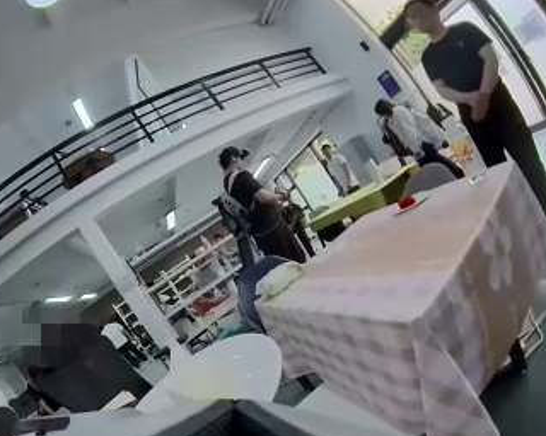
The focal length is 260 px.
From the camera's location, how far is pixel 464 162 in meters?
0.67

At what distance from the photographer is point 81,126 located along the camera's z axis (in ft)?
13.14

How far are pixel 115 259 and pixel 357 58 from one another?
5.25 metres

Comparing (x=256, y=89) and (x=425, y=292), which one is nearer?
(x=425, y=292)

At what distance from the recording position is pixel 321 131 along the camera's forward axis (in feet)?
19.84

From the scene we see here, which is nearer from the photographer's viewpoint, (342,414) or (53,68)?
(342,414)

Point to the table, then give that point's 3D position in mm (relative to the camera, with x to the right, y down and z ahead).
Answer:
(422, 293), at (230, 106, 361)

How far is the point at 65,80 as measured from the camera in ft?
10.97

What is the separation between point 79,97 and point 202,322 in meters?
4.43

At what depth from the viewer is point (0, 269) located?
2.23 m

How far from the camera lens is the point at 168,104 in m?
3.86

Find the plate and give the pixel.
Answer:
(226, 367)

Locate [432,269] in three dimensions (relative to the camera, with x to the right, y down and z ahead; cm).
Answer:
(27.4, 7.9, 40.8)

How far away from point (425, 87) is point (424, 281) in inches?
194.30

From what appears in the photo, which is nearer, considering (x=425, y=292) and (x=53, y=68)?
(x=425, y=292)

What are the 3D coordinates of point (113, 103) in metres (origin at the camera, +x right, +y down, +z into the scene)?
(-2.911, -2.313, 4.279)

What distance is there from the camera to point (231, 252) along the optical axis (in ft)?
12.01

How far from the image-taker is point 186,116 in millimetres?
3800

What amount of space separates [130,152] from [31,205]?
1.68 meters
